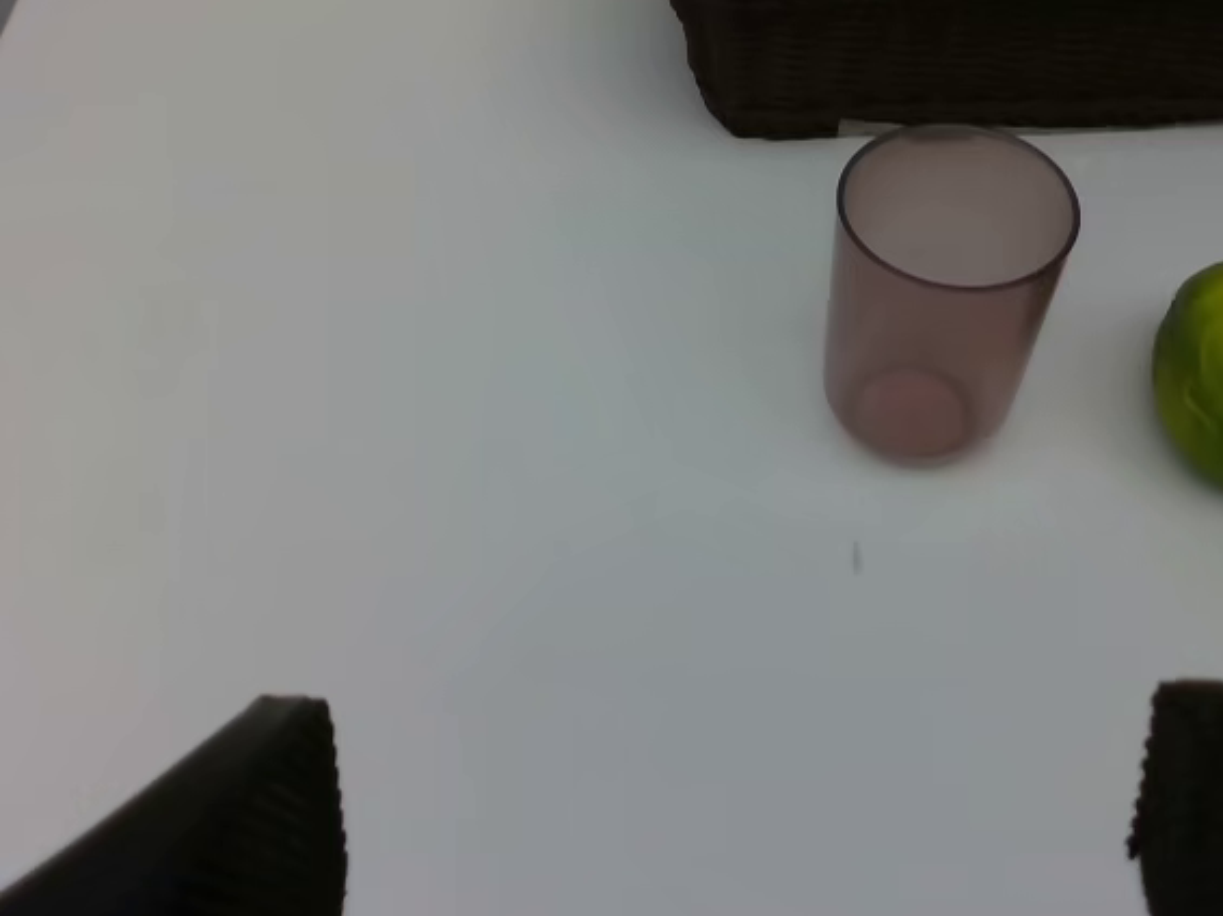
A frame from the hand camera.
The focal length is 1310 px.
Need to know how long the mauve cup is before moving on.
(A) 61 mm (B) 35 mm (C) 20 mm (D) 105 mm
D
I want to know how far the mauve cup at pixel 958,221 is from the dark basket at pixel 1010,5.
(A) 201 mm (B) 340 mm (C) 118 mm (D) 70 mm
C
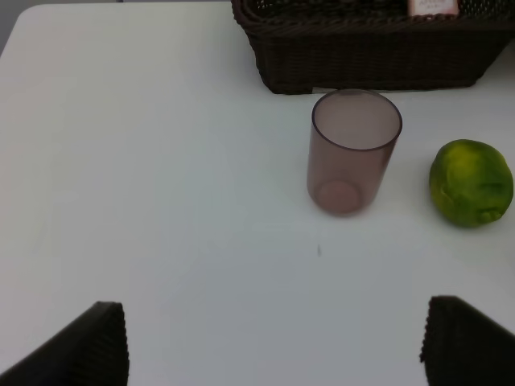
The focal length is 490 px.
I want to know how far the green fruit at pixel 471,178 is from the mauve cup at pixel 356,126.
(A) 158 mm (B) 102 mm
B
